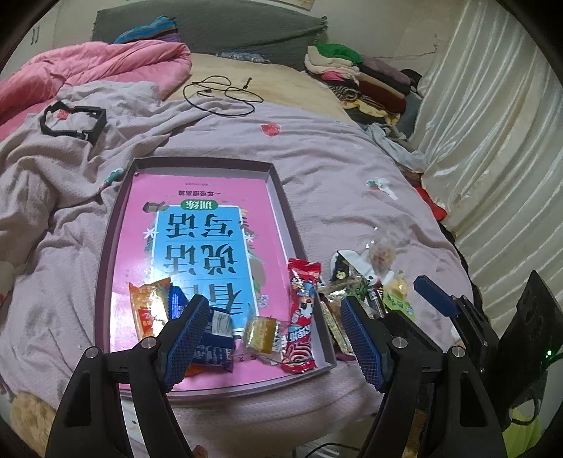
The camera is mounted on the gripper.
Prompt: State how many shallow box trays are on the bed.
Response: One tray

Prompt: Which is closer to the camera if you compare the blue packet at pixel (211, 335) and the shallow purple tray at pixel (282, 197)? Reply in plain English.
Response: The blue packet is closest.

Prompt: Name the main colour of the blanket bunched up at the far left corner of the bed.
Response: Pink

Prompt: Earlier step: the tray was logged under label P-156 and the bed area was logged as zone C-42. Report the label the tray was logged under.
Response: The tray was logged under label P-156.

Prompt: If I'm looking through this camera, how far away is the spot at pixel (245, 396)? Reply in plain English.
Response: Roughly 6.8 inches.

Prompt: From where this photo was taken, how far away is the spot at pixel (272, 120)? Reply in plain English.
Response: 20.5 inches from the camera.

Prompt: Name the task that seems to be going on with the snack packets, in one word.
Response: Sorting

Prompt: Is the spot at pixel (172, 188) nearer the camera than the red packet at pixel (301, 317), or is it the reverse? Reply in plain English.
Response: The closer one is the red packet at pixel (301, 317).

